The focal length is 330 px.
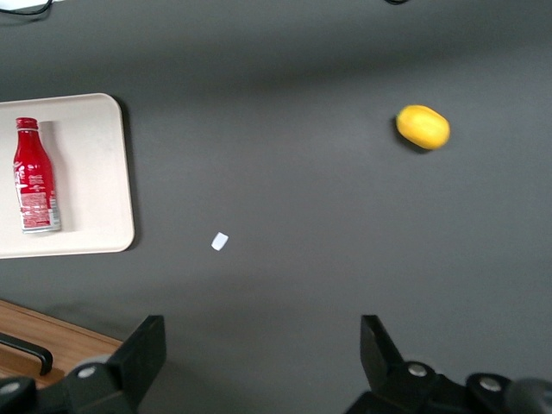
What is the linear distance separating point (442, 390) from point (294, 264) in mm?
469

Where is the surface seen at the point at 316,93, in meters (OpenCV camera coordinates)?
(0.058, -0.184, 0.536)

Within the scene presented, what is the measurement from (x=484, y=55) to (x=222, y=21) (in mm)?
419

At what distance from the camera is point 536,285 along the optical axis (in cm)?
53.5

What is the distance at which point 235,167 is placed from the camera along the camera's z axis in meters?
0.553

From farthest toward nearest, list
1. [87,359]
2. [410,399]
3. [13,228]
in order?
[13,228], [87,359], [410,399]

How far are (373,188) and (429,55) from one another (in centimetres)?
22.6

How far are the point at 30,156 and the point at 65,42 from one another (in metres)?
0.201

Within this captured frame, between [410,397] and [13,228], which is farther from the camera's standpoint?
[13,228]

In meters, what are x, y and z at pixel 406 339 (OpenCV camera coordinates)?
(0.213, 0.221, 0.554)

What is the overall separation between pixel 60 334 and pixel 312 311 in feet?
1.385

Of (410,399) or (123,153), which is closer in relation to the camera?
(410,399)

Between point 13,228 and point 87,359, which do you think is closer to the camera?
point 87,359

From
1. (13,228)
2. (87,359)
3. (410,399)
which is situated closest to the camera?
(410,399)

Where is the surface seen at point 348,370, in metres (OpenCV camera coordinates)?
(0.116, 0.278, 0.563)

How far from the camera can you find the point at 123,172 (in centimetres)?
56.2

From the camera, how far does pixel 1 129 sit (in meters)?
0.569

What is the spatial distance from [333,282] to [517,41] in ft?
1.559

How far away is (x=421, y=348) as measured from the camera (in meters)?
0.554

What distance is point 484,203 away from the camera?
0.531m

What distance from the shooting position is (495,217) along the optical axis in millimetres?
532

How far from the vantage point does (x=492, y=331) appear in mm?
545

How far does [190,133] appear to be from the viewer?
553 millimetres
